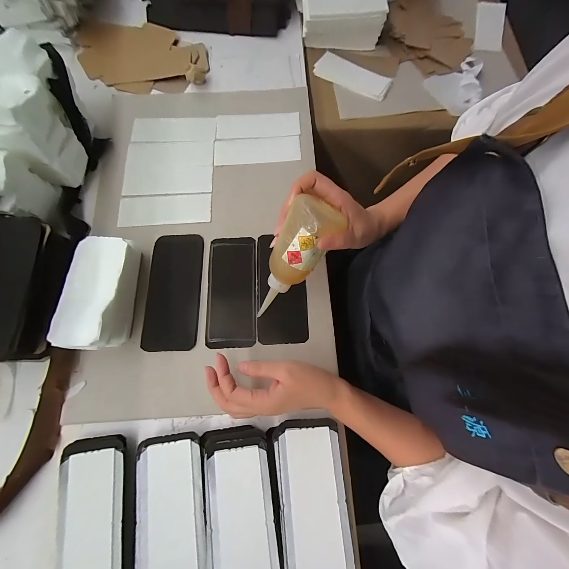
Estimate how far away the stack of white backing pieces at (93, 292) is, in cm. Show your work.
Endpoints: (93, 236), (93, 349)
Actual size ≈ 15.4 cm
Size in pixels = 349 - 236 = 113 px
Focal length ≈ 260 px
Distance from the camera = focal length * actual size / size in pixels = 260 * 15.4 / 113 = 35.4 cm
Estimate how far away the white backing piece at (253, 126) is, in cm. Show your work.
Endpoints: (216, 128), (299, 123)
Actual size ≈ 15.0 cm
Size in pixels = sqrt((299 - 216)^2 + (128 - 123)^2) = 83 px
Distance from the camera = focal length * actual size / size in pixels = 260 * 15.0 / 83 = 47.0 cm
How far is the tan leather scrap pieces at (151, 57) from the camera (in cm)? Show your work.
Endpoints: (77, 56), (208, 61)
Actual size ≈ 25.3 cm
Size in pixels = sqrt((208 - 77)^2 + (61 - 56)^2) = 131 px
Distance from the camera = focal length * actual size / size in pixels = 260 * 25.3 / 131 = 50.2 cm
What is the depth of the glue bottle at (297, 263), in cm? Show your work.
Endpoints: (340, 211), (257, 317)
Actual size ≈ 16.4 cm
Size in pixels = sqrt((340 - 257)^2 + (317 - 211)^2) = 135 px
Distance from the camera = focal length * actual size / size in pixels = 260 * 16.4 / 135 = 31.6 cm
